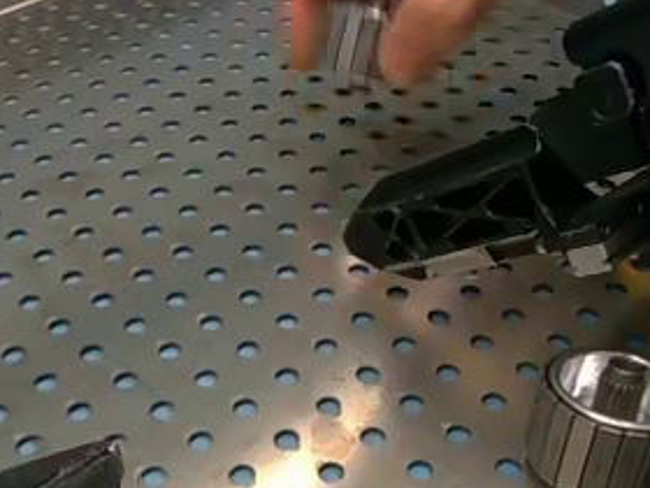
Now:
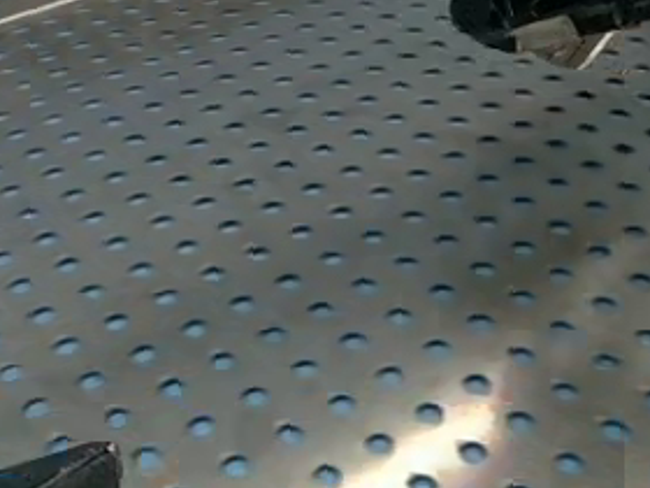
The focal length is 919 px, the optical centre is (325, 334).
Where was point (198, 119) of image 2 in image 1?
[8, 183]
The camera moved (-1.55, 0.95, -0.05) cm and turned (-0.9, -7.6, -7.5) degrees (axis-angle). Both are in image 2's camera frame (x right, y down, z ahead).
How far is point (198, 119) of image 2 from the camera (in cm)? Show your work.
Match in image 1: (8, 183)
Lens distortion: small
Corrected for the turn = (8, 183) rotated by (0.9, 7.6, 7.5) degrees = (160, 143)
Shift in x = 160 - 198 = -38 px
Pixels from centre = 160 - 325 = -165 px
Depth = (focal length * move right - pixels from centre * move ahead) / shift = (919 * (-1.55) - (-165) * (-0.05)) / (-38) = (-1424.45 - 8.25) / (-38) = -1432.7 / (-38) = 37.7 cm
